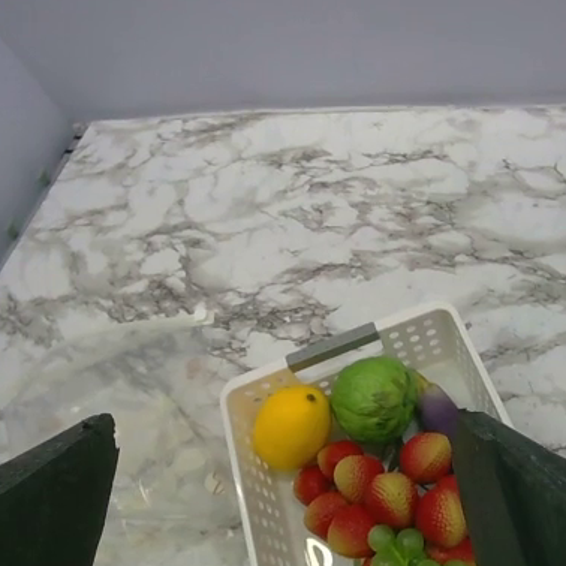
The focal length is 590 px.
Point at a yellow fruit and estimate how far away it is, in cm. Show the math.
Position in the image: (292, 424)
Endpoints: (291, 387), (291, 470)
Apparent size = 470 − 387 = 83 px
Physical size ≈ 7.1 cm
Distance from the camera = focal length × physical size / apparent size = 590 × 7.1 / 83 = 50.5 cm
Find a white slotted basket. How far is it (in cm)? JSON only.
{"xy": [292, 563], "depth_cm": 48.6}
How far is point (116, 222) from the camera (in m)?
0.786
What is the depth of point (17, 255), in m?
0.820
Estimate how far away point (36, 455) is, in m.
0.114
